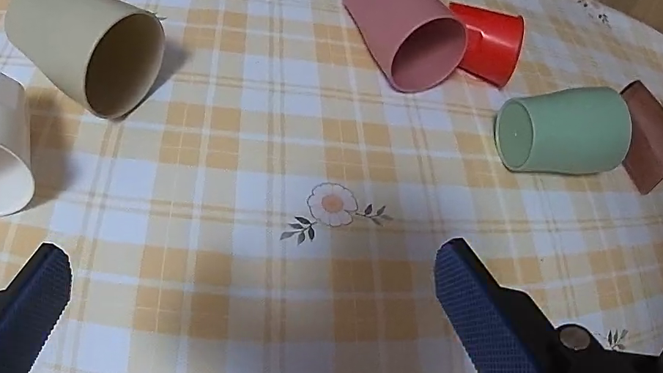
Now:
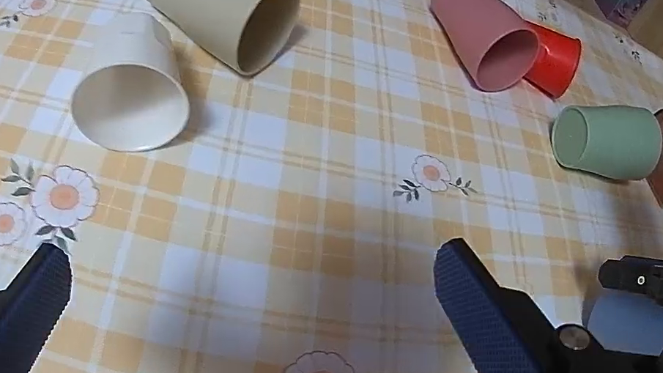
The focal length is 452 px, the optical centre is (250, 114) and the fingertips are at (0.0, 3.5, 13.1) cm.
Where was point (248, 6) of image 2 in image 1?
[89, 48]
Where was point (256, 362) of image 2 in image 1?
out of view
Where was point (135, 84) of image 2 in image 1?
out of view
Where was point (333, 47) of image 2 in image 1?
[220, 68]
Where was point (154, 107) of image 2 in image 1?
[5, 171]
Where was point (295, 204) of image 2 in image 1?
[161, 259]
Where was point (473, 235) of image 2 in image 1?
[385, 273]
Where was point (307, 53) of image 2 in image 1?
[188, 81]
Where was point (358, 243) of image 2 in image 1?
[235, 299]
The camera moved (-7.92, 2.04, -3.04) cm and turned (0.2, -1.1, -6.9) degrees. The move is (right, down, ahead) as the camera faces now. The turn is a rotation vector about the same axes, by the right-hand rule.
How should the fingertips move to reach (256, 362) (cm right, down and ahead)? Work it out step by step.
Same point in image 1: out of view, so can't triangulate
Depth by eye ~ 20.1 cm
Right of the camera ~ 0.3 cm
Down from the camera ~ 12.3 cm
From the fingertips = (right, down, depth) - fingertips = (0.3, 12.3, 20.1) - (0.0, 3.5, 13.1) = (0.3, 8.8, 7.0) cm
Is that point where the fingertips would close? no
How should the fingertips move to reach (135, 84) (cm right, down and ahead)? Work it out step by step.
Same point in image 1: out of view, so can't triangulate
Depth by eye ~ 25.3 cm
Right of the camera ~ -6.6 cm
Down from the camera ~ -1.7 cm
From the fingertips = (right, down, depth) - fingertips = (-6.6, -1.7, 25.3) - (0.0, 3.5, 13.1) = (-6.6, -5.2, 12.2) cm
Is that point where the fingertips would close? no
